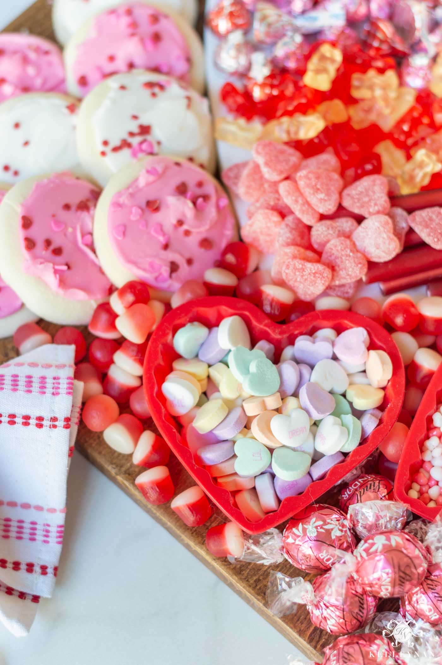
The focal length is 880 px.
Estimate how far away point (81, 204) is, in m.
0.40
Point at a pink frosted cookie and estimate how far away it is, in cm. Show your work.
Location: (161, 223)
Endpoints: (96, 247), (228, 200)
Apparent size = √((228 − 96)² + (247 − 200)²) = 140 px
True size ≈ 6.3 cm
Distance = focal length × true size / apparent size = 880 × 6.3 / 140 = 39.6 cm
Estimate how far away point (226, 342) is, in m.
0.37
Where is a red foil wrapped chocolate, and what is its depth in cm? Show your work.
Location: (390, 564)
Endpoints: (354, 569), (428, 558)
Apparent size = √((428 − 354)² + (569 − 558)²) = 75 px
True size ≈ 2.7 cm
Distance = focal length × true size / apparent size = 880 × 2.7 / 75 = 31.7 cm
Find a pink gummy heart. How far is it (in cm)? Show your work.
Location: (276, 159)
Endpoints: (253, 150), (297, 167)
Apparent size = √((297 − 253)² + (167 − 150)²) = 47 px
True size ≈ 2.2 cm
Distance = focal length × true size / apparent size = 880 × 2.2 / 47 = 41.2 cm
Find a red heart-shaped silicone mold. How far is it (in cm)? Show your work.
Location: (281, 340)
Endpoints: (146, 368), (397, 416)
Apparent size = √((397 − 146)² + (416 − 368)²) = 256 px
True size ≈ 10.6 cm
Distance = focal length × true size / apparent size = 880 × 10.6 / 256 = 36.4 cm
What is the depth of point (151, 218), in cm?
39.6
